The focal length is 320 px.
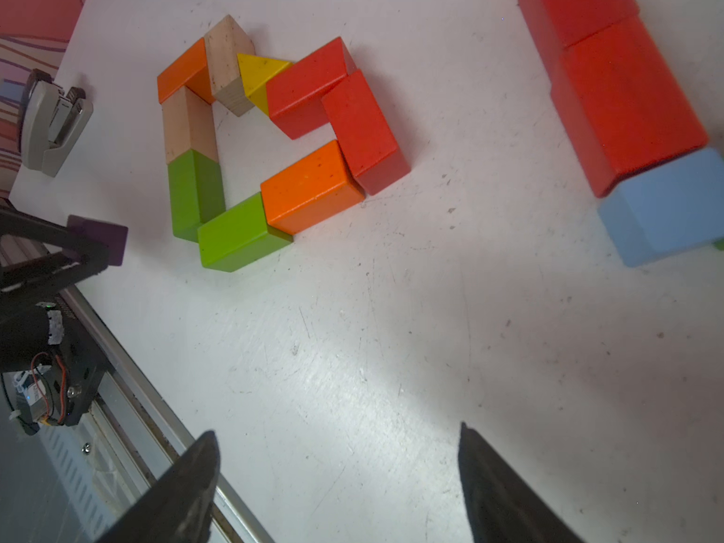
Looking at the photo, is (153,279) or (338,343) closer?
(338,343)

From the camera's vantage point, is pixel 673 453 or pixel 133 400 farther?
pixel 133 400

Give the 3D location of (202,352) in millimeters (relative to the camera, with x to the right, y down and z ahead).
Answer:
(-127, 60, 243)

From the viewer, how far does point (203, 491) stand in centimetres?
8.1

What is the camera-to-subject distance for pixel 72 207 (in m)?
0.35

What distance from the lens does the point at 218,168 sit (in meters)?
0.26

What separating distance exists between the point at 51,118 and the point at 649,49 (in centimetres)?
53.7

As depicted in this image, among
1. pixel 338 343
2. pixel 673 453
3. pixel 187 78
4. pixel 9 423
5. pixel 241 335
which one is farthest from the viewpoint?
pixel 9 423

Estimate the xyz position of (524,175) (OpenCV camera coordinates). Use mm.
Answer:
(87, -49, 176)

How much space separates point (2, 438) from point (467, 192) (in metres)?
0.54

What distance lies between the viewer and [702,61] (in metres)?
0.16

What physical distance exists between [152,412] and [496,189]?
0.983 feet

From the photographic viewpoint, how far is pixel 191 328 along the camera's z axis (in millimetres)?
252

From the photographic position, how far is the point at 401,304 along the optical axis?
0.623ft

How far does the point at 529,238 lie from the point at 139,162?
14.15 inches

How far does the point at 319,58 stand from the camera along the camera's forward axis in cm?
20.3

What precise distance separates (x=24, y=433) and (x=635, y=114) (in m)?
0.55

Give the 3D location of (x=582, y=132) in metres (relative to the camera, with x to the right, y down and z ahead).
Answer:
(0.101, -0.060, 0.152)

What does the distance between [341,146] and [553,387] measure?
0.536 feet

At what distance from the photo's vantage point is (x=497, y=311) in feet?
0.56

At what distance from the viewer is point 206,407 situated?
23.3cm

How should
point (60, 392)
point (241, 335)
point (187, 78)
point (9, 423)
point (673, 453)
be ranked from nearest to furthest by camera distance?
point (673, 453), point (241, 335), point (187, 78), point (60, 392), point (9, 423)

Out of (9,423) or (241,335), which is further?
(9,423)
